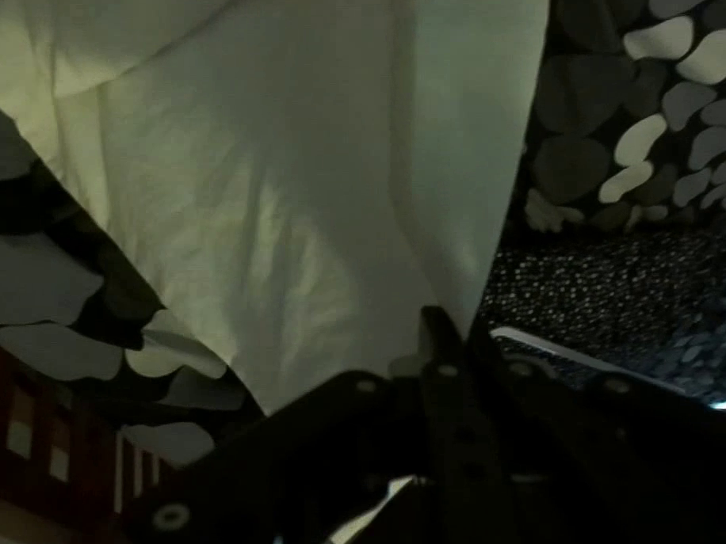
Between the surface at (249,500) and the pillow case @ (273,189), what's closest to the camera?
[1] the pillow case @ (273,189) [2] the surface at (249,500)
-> [2]
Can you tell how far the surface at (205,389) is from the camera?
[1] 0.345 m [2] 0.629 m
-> [2]
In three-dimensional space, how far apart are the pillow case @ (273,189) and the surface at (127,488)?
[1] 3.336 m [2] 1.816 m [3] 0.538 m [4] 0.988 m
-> [4]
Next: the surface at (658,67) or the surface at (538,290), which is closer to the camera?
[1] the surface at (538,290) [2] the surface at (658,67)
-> [2]
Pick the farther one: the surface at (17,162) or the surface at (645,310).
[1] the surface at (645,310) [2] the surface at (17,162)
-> [1]
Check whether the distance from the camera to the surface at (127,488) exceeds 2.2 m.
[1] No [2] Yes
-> [1]
